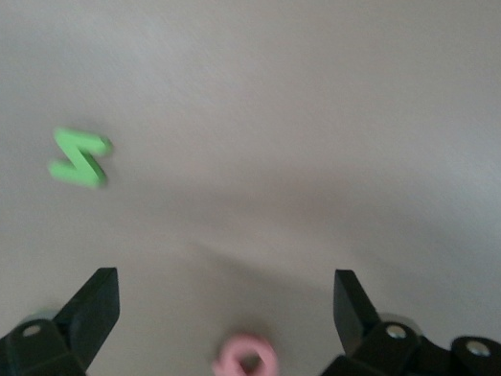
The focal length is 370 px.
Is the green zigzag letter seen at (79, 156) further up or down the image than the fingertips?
The green zigzag letter seen at (79, 156) is further up in the image.
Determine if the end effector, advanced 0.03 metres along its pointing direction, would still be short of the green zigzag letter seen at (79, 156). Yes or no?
Yes
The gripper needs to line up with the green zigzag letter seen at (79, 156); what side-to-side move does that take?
Probably 9.4 centimetres to the left.
